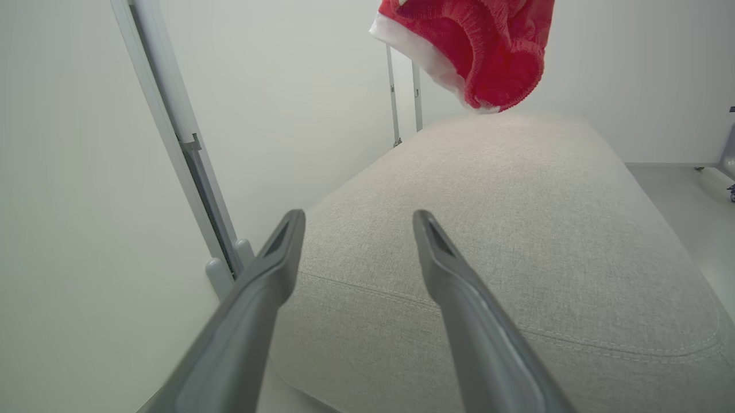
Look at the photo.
1. Give me the depth of the metal post located at (x=189, y=155). Use a full sentence.
The distance from the camera to the metal post located at (x=189, y=155) is 55.6 cm.
2. How far do you reckon the seat located at (x=516, y=230) is from the metal post located at (x=189, y=155)? Use a full sentence.
In the real scene, the seat located at (x=516, y=230) and the metal post located at (x=189, y=155) are separated by 59.3 cm, point to point.
3. Please tell me whether pixel (x=180, y=271) or the seat located at (x=516, y=230) is farther from the camera. Use a full sentence.
Comparing how far pixel (x=180, y=271) and the seat located at (x=516, y=230) are from the camera, the farther is pixel (x=180, y=271).
4. From the camera's point of view, which is nearer: pixel (x=314, y=80) or pixel (x=610, y=360)? Use a full sentence.
In the comparison between pixel (x=314, y=80) and pixel (x=610, y=360), the closer to the camera is pixel (x=610, y=360).
